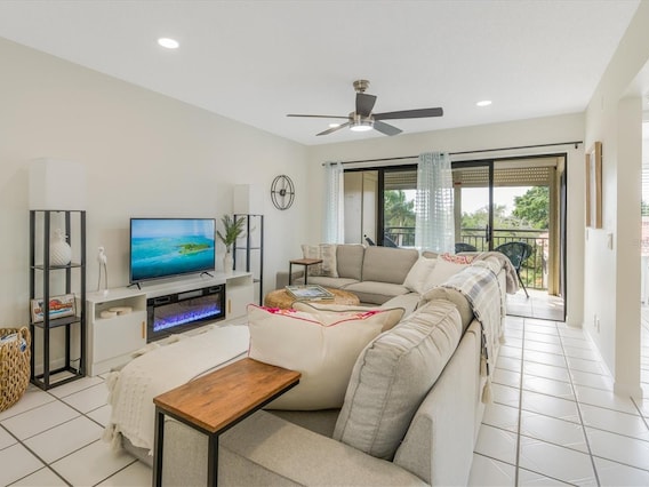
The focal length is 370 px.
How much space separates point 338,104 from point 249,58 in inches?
52.9

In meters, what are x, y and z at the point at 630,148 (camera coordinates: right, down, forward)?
(2.10, -0.66, 2.68)

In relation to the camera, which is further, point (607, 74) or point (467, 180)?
point (467, 180)

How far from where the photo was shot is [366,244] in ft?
19.9

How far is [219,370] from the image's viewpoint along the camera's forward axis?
1.34m

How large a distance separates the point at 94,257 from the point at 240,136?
240 centimetres

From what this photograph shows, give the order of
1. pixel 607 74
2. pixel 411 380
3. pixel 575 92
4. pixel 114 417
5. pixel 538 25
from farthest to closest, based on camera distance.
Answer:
pixel 575 92 → pixel 607 74 → pixel 538 25 → pixel 114 417 → pixel 411 380

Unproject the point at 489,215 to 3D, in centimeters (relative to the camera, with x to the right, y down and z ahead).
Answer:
(220, -37, 512)

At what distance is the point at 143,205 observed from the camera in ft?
11.9

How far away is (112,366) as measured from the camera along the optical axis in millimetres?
3037

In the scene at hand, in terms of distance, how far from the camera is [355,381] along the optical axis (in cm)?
118

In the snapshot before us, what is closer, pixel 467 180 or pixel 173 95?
pixel 173 95

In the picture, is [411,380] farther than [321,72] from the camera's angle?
No

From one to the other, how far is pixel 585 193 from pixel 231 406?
4.68m

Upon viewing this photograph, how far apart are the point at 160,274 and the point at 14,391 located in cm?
149

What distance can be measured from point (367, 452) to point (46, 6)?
2986 mm

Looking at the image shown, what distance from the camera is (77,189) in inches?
109

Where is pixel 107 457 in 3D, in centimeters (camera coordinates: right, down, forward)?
(-111, 110, 187)

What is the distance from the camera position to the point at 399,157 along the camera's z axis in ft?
18.2

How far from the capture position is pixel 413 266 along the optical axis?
15.1ft

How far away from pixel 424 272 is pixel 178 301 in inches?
105

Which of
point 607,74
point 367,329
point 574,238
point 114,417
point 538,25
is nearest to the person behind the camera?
point 367,329

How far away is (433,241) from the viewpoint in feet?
17.2
